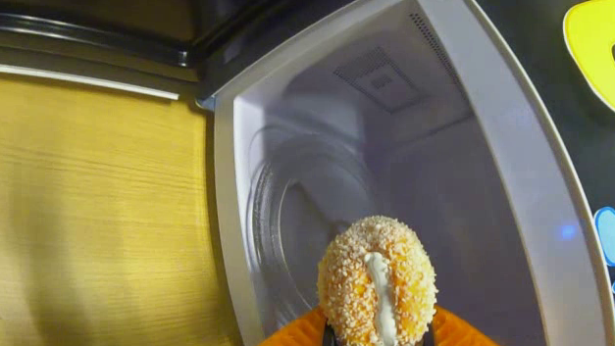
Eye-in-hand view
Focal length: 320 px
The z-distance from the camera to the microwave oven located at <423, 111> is 34.8 cm.
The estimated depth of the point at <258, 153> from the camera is 25.9 cm.
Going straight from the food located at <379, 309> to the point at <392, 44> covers 22.2 cm.
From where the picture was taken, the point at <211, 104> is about 26.7 cm away.
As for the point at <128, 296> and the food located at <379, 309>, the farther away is the point at <128, 296>.
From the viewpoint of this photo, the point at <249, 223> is 22.5 cm away.
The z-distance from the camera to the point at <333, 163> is 32.0 cm.
